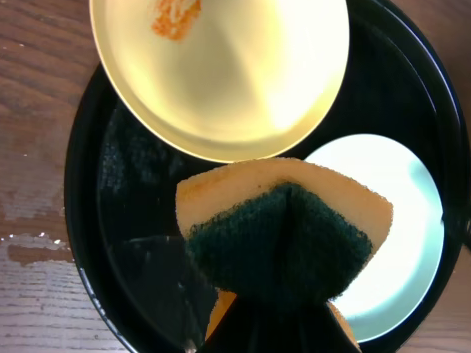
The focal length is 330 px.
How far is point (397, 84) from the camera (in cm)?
32.4
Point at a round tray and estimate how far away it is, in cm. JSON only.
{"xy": [396, 103], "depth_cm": 32.5}
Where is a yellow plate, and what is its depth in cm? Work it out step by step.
Position in the image: (225, 65)
Endpoints: (110, 79), (341, 79)
Span in the image = 341 − 110 = 231 px
Real span ≈ 16.9 cm
Distance = focal length × real span ÷ span in the image = 330 × 16.9 ÷ 231 = 24.1 cm
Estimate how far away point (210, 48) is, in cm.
23.8
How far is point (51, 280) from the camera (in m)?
0.225
